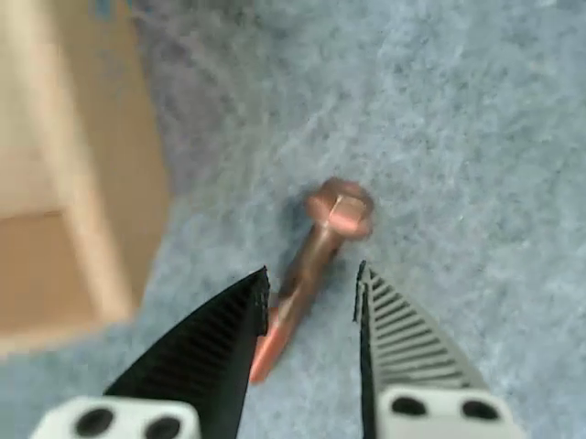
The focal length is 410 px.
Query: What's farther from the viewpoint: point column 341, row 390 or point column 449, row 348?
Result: The more distant is point column 341, row 390.
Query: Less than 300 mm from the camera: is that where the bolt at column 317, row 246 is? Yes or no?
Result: Yes
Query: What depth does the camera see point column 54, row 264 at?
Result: Estimated at 95 mm.
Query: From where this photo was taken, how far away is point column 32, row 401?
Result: Around 148 mm.
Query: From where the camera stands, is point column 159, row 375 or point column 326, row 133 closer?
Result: Pretty sure it's point column 159, row 375.
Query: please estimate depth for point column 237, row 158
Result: The camera is 123 mm from point column 237, row 158.
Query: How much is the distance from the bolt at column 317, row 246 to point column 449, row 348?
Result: ~53 mm
